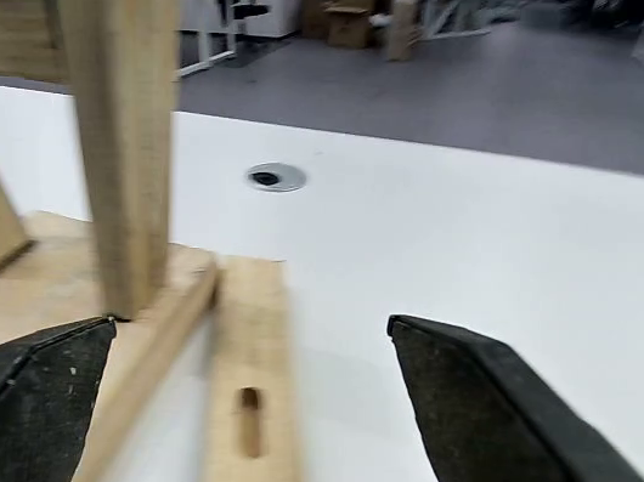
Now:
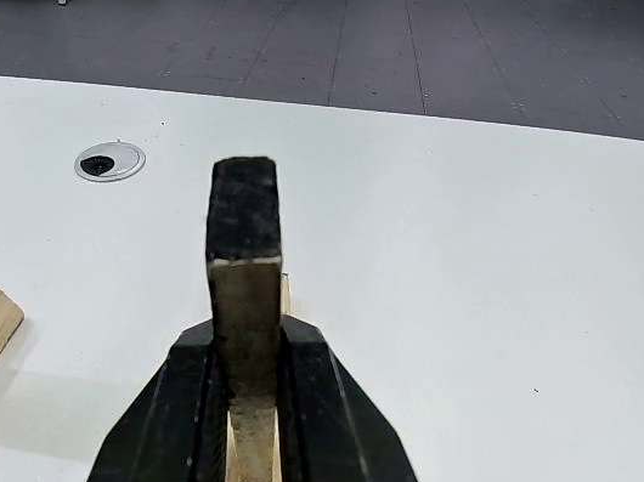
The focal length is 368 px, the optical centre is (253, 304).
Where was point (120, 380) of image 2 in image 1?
[320, 348]
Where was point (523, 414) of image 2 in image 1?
out of view
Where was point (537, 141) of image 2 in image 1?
out of view
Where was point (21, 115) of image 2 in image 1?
[193, 139]
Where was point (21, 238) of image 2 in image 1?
[207, 227]
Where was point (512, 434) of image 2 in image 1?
out of view
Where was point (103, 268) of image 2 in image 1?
[285, 256]
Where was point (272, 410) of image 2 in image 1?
on the gripper
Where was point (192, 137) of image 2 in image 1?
[347, 162]
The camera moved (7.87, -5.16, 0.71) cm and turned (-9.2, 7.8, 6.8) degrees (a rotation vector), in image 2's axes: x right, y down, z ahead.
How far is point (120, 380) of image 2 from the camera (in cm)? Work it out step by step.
In image 1: (320, 348)
Lens distortion: small
Without the rotation = (320, 348) rotated by (9.2, -7.8, -6.8) degrees = (270, 283)
Shift in x = 270 − 120 = 150 px
Pixels from centre = 270 − 253 = 17 px
Depth = (focal length × move right − pixels from centre × move ahead) ÷ shift = (368 × 7.87 − 17 × 0.71) ÷ 150 = (2896.16 − 12.07) ÷ 150 = 2884.09 ÷ 150 = 19.2 cm
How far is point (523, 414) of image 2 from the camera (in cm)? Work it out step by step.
In image 1: out of view, so can't triangulate
Depth ≈ 18.6 cm
